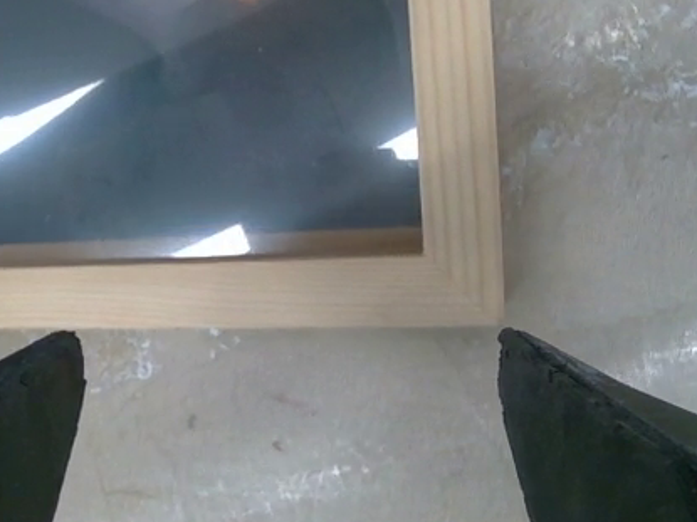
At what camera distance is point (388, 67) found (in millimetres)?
199

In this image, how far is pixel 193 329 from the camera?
0.775 feet

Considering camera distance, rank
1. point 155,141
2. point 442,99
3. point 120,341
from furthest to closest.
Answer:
point 120,341
point 155,141
point 442,99

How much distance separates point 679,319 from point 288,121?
12.1 cm

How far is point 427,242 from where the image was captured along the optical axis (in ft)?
0.658

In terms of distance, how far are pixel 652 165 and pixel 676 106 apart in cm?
1.6

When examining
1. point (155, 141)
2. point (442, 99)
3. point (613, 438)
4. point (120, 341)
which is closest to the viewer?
point (613, 438)

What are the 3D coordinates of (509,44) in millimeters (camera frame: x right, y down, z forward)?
(44, -60, 201)

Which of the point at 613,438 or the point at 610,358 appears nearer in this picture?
the point at 613,438

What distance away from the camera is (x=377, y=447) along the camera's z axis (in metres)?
0.231

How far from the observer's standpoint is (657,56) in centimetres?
19.5

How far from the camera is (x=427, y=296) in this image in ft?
0.662

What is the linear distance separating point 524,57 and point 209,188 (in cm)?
9.7

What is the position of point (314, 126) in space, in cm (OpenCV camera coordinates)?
(-1.0, -3.8, 20.6)

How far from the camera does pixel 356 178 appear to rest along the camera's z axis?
0.206m

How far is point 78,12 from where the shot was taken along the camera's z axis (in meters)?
0.213

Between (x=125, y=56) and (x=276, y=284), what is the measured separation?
0.082 m

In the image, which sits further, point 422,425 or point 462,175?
point 422,425

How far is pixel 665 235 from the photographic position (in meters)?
0.203

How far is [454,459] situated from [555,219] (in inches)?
3.10

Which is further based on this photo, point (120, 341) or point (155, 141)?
point (120, 341)

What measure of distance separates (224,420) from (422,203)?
0.326 feet

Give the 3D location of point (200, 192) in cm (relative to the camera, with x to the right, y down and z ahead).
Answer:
(-4.5, -2.1, 21.6)
